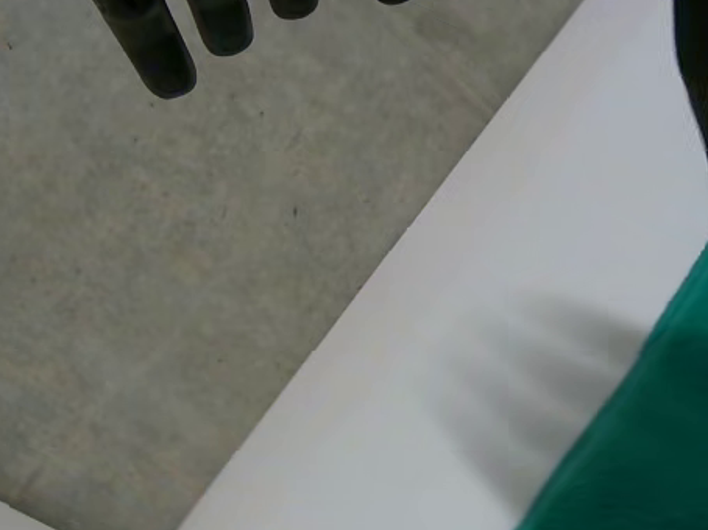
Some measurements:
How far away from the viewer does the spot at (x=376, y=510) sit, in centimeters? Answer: That's 33.7 centimeters.
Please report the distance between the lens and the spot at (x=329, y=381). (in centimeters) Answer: That's 52.5 centimeters.
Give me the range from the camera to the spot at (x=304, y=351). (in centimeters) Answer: I'd estimate 62.2 centimeters.
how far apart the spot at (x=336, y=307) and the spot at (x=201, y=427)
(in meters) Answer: I get 0.171 meters.
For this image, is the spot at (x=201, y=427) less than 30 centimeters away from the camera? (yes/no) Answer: no
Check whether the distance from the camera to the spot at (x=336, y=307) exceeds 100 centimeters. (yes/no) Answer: no
